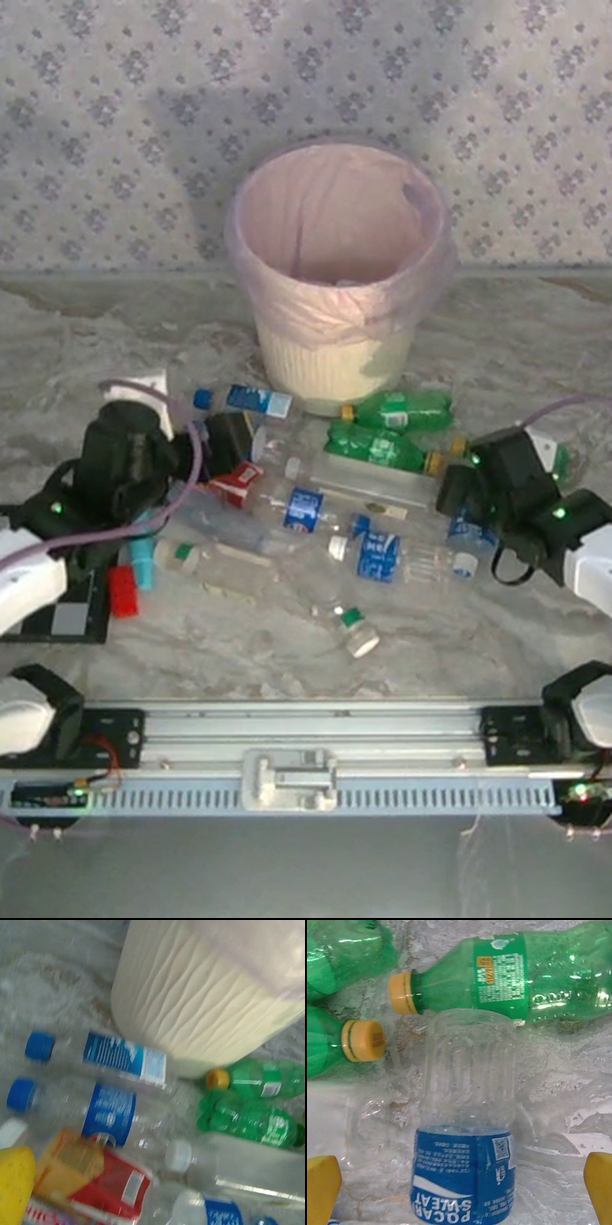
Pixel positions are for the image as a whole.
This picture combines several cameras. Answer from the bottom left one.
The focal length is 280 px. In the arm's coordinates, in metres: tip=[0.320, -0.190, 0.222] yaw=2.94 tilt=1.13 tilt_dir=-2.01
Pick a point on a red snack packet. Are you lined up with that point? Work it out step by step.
Red snack packet: pixel (111, 1179)
Where the gripper would land if lowered straight down: (82, 1211)
Gap right in the picture ~ 0.017 m
Gap up in the picture ~ 0.022 m
Picture right, in the arm's axes = (cos(yaw), sin(yaw)) = (cos(2.94), sin(2.94)) = (-0.980, 0.200)
Picture up, in the arm's axes = (-sin(yaw), cos(yaw)) = (-0.200, -0.980)
Move = gap right * picture right + gap up * picture up = 0.017 * (-0.980, 0.200) + 0.022 * (-0.200, -0.980) = (-0.021, -0.018) m
Target = tip + move = (0.320, -0.190) + (-0.021, -0.018) = (0.299, -0.208) m
Distance to move = sqrt((-0.021)**2 + (-0.018)**2) = 0.028 m
Lined up (within 0.02 m)? 0.028 >= 0.02, so no
